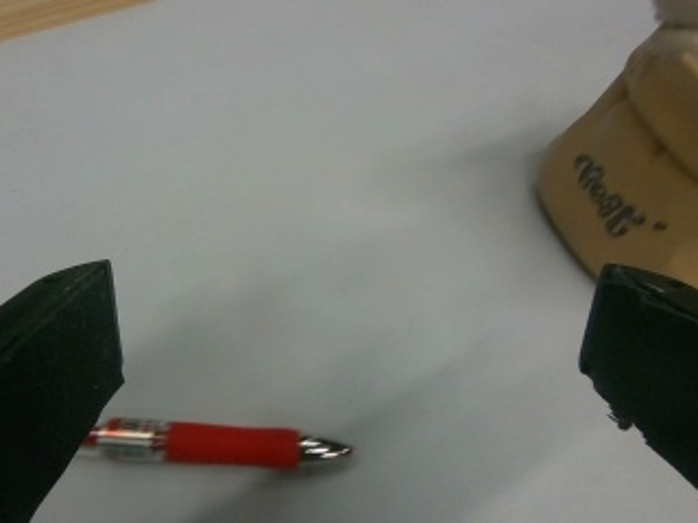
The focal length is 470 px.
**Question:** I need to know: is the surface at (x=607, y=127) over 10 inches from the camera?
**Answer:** No.

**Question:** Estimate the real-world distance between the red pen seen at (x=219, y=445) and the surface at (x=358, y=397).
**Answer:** About 4.7 centimetres.

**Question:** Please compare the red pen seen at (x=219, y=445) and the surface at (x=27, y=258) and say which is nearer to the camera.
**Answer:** The red pen seen at (x=219, y=445).

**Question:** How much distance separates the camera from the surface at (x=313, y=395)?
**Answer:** About 15.4 centimetres.

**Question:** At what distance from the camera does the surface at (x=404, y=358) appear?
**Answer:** About 16.5 centimetres.

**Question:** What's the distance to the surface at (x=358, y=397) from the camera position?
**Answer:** About 15.5 centimetres.

